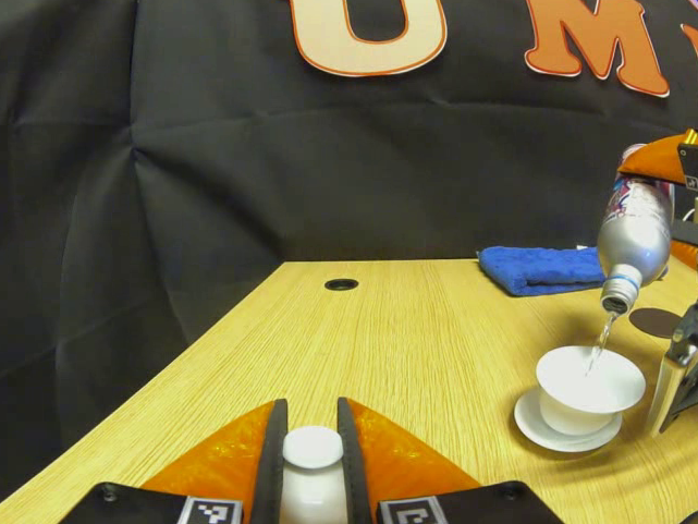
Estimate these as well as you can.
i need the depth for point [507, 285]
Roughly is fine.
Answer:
49 cm, roughly.
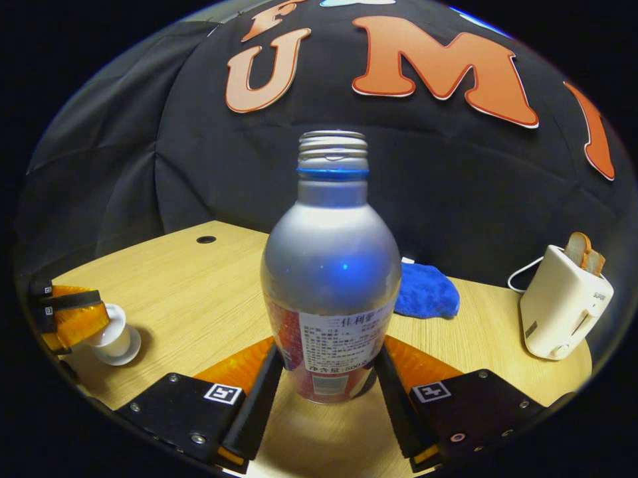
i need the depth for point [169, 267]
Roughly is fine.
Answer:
39 cm, roughly.
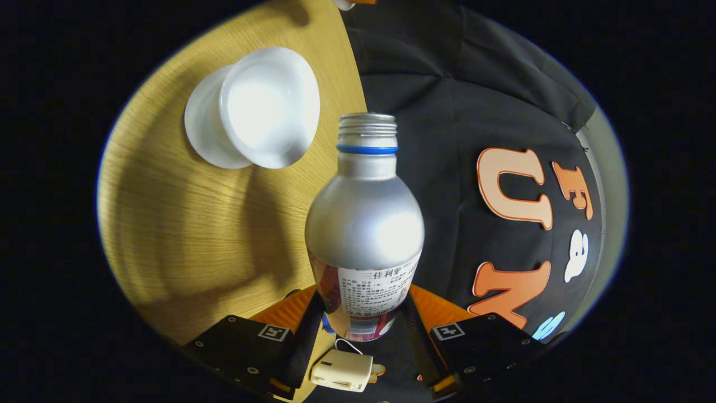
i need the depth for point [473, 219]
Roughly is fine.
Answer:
41 cm, roughly.
